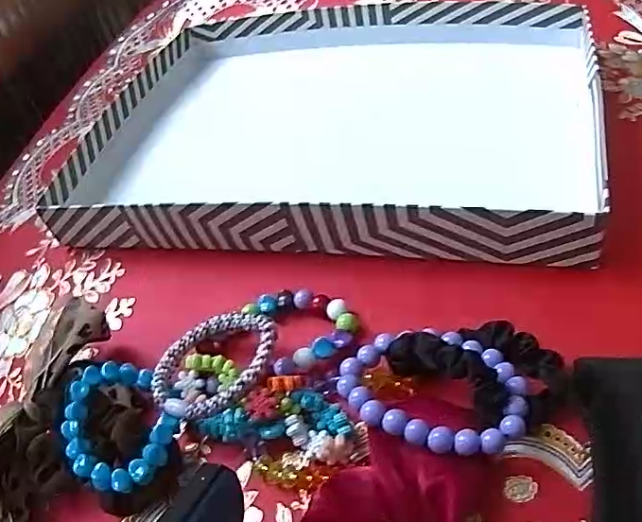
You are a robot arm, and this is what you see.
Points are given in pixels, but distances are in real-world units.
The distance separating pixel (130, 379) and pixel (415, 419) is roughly 5.4 inches.
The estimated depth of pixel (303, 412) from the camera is 9.1 inches.
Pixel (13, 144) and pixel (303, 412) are 22.5 inches apart.
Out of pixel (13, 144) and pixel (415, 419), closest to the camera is pixel (415, 419).
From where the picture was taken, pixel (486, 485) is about 7.9 inches away.
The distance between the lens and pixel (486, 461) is 8.0 inches.
